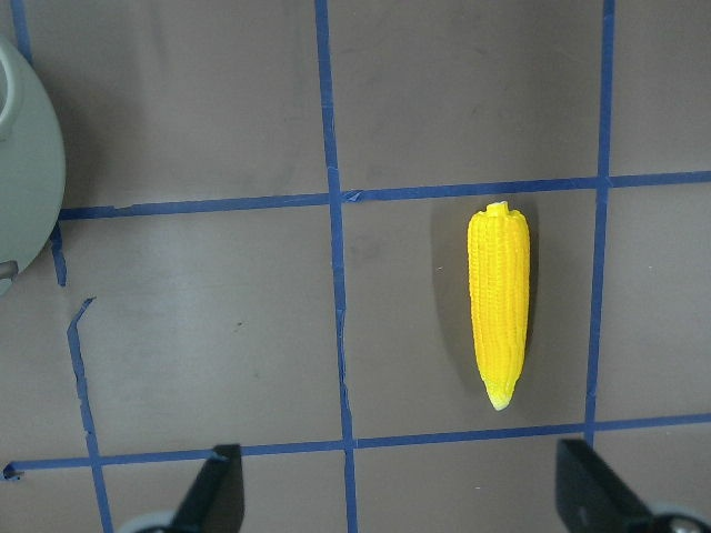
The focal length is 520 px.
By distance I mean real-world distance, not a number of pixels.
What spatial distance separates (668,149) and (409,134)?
22.8 centimetres

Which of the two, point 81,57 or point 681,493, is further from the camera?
point 681,493

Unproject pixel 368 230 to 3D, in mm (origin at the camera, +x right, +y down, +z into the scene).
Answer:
(10, -33, 457)

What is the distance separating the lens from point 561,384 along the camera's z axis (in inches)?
19.59

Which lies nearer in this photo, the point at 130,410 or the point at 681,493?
the point at 130,410

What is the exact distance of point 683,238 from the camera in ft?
1.536

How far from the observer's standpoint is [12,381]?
0.478m

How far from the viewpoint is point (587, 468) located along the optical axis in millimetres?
127

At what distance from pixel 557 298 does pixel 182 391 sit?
0.360 m

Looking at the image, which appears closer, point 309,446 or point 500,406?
point 500,406

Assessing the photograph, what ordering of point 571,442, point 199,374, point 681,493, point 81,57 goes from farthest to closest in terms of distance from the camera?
1. point 681,493
2. point 199,374
3. point 81,57
4. point 571,442

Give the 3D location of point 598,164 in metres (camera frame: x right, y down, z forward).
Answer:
(0.211, -0.090, 0.451)

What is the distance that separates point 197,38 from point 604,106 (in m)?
0.345

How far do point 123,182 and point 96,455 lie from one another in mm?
266

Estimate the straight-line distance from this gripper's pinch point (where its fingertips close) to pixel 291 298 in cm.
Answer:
31.8

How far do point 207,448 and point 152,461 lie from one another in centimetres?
5.5

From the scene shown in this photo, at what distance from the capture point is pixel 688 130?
0.446m

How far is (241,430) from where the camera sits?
1.629 ft

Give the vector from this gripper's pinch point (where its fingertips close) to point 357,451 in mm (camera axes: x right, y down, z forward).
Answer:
(-12, 122, 346)

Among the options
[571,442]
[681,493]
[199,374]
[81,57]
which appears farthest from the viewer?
[681,493]

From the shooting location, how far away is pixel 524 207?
0.457 metres

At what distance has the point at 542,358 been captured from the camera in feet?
1.609

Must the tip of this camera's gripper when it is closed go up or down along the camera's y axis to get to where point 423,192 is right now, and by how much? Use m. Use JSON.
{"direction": "up", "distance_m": 0.124}

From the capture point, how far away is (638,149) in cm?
44.9

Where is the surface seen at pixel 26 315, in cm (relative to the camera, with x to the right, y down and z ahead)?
(-29.9, 4.3, 46.4)

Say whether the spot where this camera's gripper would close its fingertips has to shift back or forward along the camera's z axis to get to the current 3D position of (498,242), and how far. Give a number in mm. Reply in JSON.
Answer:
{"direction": "forward", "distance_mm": 257}

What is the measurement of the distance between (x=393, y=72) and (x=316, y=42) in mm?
68
